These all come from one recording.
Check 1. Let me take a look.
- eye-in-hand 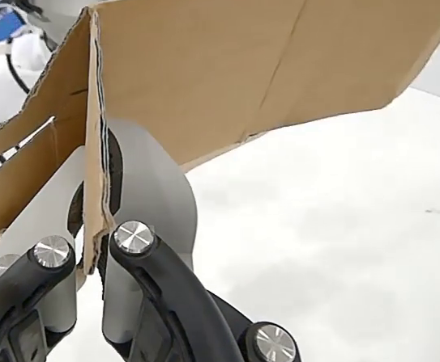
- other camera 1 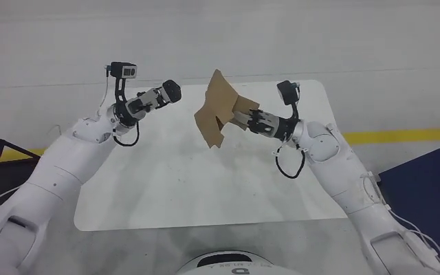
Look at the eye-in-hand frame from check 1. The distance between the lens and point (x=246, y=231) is 49 cm.
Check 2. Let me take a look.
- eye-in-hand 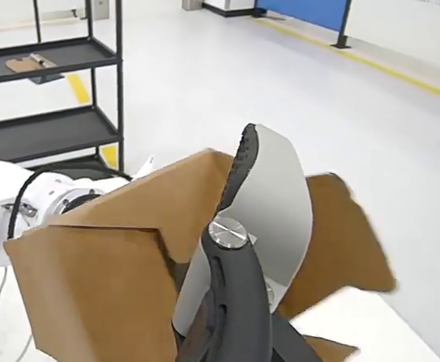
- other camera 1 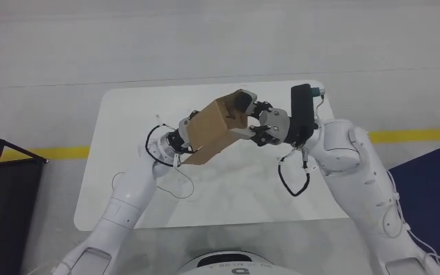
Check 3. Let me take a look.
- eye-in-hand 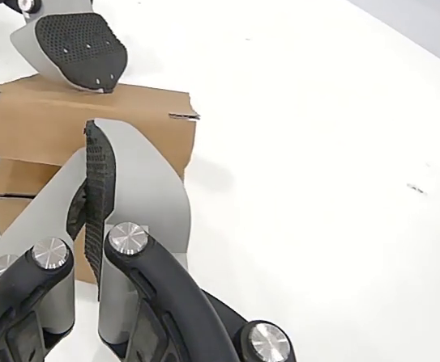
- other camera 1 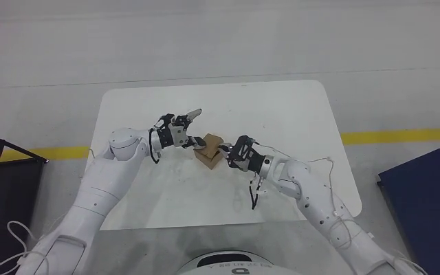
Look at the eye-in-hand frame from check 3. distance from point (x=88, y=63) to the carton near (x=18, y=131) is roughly 5 cm
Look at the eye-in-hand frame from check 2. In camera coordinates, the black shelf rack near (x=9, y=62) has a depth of 125 cm.
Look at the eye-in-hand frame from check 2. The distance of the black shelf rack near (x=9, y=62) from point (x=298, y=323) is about 125 cm.
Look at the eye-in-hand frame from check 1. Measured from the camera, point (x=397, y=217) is 43 cm away.
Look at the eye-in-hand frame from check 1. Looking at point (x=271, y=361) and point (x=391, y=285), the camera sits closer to point (x=271, y=361).
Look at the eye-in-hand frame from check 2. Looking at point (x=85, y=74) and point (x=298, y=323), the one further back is point (x=85, y=74).
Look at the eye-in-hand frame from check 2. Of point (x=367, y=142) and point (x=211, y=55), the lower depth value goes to point (x=367, y=142).
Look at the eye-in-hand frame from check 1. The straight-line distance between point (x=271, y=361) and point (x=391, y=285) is 33 cm.
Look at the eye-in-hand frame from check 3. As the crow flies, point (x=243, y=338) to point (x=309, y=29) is 36 cm.
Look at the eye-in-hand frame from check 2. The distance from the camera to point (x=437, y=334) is 141 cm.
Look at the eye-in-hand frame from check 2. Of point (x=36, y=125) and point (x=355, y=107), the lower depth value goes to point (x=36, y=125).
